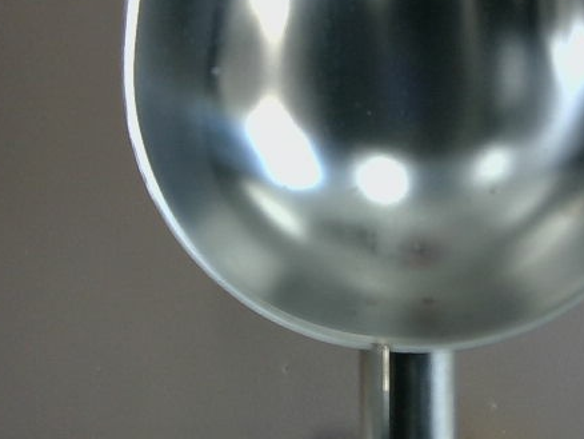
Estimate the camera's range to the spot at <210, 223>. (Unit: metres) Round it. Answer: 0.11
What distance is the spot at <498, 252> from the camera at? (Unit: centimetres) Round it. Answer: 11
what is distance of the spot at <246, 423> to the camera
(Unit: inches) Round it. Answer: 13
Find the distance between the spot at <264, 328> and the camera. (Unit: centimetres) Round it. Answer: 32
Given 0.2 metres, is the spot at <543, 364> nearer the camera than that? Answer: no
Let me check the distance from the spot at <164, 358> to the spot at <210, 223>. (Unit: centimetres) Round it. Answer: 24
